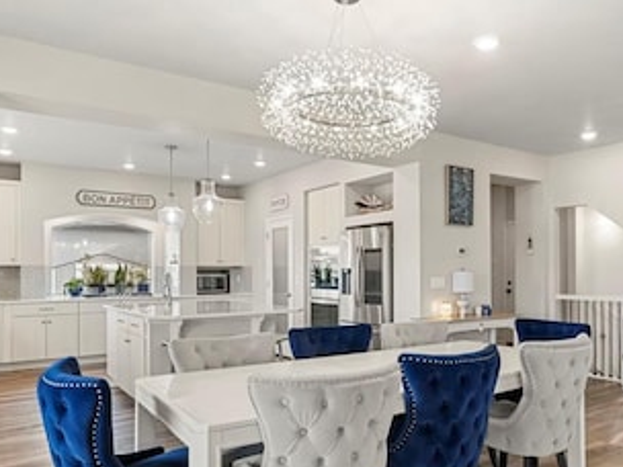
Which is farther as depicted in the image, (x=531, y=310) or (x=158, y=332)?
(x=531, y=310)

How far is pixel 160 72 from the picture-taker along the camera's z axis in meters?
4.15

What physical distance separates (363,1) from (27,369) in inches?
258

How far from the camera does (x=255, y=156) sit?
7.10 metres

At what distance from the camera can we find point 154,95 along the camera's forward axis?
4.12 m

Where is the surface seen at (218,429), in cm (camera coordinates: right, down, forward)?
(-31, 68, 186)

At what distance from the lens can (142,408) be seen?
2.73m

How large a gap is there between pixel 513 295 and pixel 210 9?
556 centimetres

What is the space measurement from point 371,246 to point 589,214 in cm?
372

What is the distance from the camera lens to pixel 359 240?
21.1 feet

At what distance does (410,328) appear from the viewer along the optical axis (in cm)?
383

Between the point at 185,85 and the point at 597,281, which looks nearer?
the point at 185,85

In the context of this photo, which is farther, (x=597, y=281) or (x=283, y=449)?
(x=597, y=281)

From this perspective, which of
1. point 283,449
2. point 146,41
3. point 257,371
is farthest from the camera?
point 146,41

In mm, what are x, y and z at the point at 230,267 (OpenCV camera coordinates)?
(-1317, 610, 9244)

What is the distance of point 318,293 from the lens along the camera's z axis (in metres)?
7.22

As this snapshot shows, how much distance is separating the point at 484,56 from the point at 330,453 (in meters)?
2.89

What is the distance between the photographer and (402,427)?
246 centimetres

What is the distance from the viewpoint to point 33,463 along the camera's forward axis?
3713 mm

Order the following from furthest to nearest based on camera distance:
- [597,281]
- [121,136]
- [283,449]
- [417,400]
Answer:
[597,281] → [121,136] → [417,400] → [283,449]

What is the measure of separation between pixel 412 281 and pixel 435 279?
0.83ft

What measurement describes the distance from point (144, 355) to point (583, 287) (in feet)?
20.2

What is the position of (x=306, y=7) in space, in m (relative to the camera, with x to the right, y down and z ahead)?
(-0.01, -1.23, 3.07)
